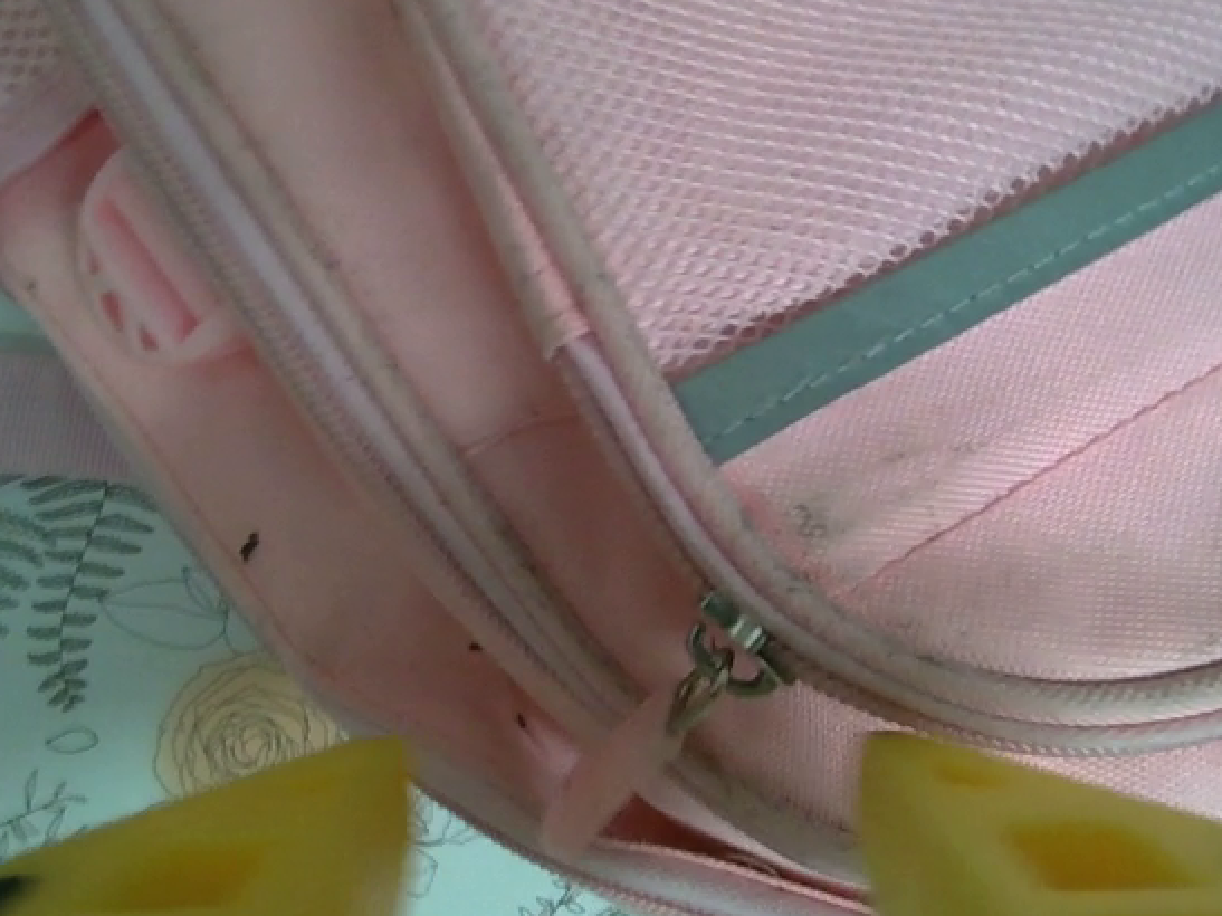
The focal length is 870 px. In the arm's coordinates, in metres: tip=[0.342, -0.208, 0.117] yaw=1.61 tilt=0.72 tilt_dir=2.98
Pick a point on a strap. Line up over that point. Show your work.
Strap: pixel (10, 414)
Spot straight below the gripper: (623, 766)
Offset right in the picture ≈ -0.117 m
Offset up in the picture ≈ 0.067 m
Picture right, in the arm's axes = (cos(yaw), sin(yaw)) = (cos(1.61), sin(1.61)) = (-0.039, 0.999)
Picture up, in the arm's axes = (-sin(yaw), cos(yaw)) = (-0.999, -0.039)
Move = offset right × picture right + offset up × picture up = -0.117 × (-0.039, 0.999) + 0.067 × (-0.999, -0.039) = (-0.062, -0.119) m
Target = tip + move = (0.342, -0.208) + (-0.062, -0.119) = (0.280, -0.327) m
Length of the move = √((-0.062)² + (-0.119)²) = 0.134 m
Lined up already (within 0.02 m)? 0.134 ≥ 0.02, so no
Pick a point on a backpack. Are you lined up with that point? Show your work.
Backpack: pixel (689, 354)
Spot straight below the gripper: (623, 766)
Offset right in the picture ≈ 0.004 m
Offset up in the picture ≈ 0.043 m
Picture right, in the arm's axes = (cos(yaw), sin(yaw)) = (cos(1.61), sin(1.61)) = (-0.039, 0.999)
Picture up, in the arm's axes = (-sin(yaw), cos(yaw)) = (-0.999, -0.039)
Move = offset right × picture right + offset up × picture up = 0.004 × (-0.039, 0.999) + 0.043 × (-0.999, -0.039) = (-0.043, 0.002) m
Target = tip + move = (0.342, -0.208) + (-0.043, 0.002) = (0.299, -0.206) m
Length of the move = √((-0.043)² + 0.002²) = 0.043 m
Lined up (within 0.02 m)? 0.043 ≥ 0.02, so no
